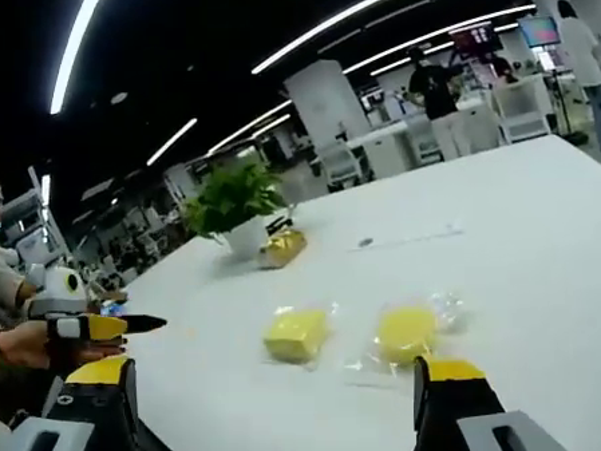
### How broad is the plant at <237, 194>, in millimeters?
203

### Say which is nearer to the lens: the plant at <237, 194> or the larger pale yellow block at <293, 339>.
larger pale yellow block

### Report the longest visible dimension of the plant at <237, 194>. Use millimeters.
358

